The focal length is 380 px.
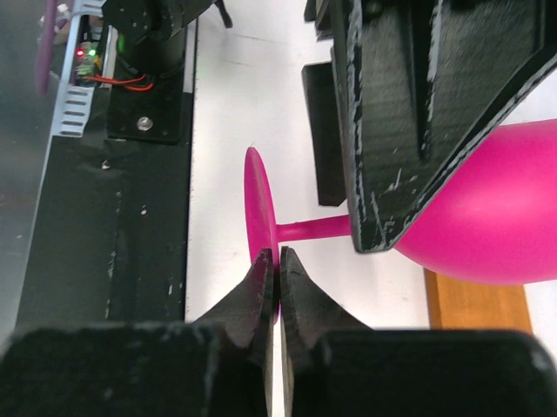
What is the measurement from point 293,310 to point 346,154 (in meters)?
0.053

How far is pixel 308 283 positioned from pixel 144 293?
0.859ft

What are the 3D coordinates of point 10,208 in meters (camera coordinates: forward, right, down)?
(0.320, -0.229, 0.000)

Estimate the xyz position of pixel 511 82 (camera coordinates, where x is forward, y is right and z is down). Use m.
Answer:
(0.106, 0.066, -0.036)

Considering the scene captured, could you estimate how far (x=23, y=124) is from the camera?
1.131ft

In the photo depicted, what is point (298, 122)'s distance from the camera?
1.413 feet

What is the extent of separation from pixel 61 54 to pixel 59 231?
18.1 centimetres

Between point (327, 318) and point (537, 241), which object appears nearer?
point (327, 318)

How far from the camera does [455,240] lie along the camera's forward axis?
0.139m

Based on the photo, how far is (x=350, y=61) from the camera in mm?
100

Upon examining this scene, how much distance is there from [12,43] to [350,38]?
0.404 meters

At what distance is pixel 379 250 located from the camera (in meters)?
0.125

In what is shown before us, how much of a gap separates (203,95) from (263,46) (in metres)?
0.107

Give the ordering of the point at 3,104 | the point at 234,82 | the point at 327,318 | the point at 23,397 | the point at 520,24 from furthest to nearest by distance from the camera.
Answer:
the point at 234,82 > the point at 3,104 > the point at 520,24 > the point at 327,318 > the point at 23,397

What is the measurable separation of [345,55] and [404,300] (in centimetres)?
34.7

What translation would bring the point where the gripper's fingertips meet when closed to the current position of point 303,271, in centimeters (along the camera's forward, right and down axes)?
(-3.1, 0.8, 0.1)

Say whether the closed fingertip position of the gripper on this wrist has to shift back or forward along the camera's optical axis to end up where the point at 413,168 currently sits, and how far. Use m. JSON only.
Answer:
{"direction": "back", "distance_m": 0.033}

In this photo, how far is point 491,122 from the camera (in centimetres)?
11.1

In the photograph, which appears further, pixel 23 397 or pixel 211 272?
pixel 211 272

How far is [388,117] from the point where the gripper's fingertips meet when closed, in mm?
68

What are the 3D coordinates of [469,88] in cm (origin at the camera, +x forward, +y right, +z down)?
(10.7, 5.5, -3.5)

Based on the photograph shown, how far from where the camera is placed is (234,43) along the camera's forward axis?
0.441m

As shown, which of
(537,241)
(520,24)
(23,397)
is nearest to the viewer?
(23,397)

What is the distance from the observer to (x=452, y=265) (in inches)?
5.72

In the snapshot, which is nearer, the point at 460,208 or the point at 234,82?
the point at 460,208

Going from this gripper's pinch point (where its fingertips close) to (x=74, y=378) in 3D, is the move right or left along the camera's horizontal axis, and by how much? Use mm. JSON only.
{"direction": "left", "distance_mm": 17}

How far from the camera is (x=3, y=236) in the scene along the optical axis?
1.021 ft
